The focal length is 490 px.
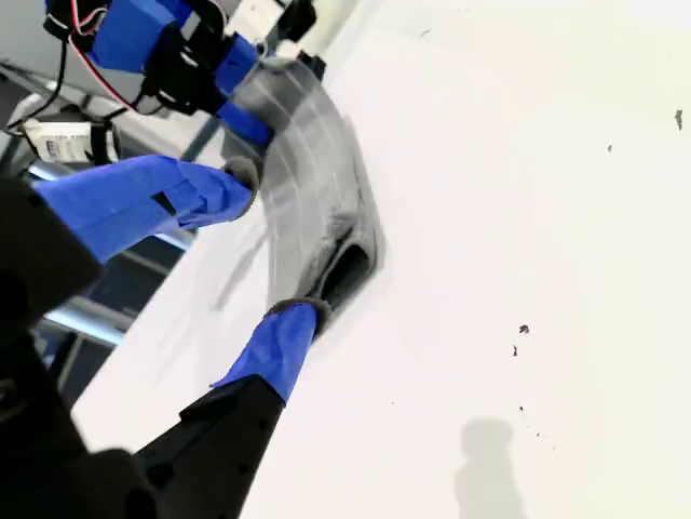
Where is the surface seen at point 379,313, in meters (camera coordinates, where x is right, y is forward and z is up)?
(0.016, 0.256, -0.028)

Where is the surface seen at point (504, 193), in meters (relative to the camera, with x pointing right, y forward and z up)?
(0.068, 0.213, 0.029)

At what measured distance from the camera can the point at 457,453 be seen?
0.578ft

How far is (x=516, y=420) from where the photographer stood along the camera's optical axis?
0.162 meters

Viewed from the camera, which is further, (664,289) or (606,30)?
(606,30)

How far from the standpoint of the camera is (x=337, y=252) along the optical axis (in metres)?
0.293

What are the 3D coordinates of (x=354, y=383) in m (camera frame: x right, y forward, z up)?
(0.002, 0.244, -0.062)

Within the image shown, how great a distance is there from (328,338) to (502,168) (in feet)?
0.450

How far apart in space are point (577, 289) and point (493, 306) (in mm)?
36

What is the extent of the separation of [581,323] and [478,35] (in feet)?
0.694

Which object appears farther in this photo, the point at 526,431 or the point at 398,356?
the point at 398,356

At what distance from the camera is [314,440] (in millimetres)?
247

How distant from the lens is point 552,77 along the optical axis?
0.221 m

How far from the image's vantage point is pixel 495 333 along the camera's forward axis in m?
0.186

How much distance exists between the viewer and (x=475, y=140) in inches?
9.82

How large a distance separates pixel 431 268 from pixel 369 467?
9.4 centimetres

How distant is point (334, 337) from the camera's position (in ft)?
0.928

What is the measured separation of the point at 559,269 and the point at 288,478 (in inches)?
6.71

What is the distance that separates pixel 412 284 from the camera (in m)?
0.244

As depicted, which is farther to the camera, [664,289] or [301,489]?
[301,489]

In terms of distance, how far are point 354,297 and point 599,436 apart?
164mm
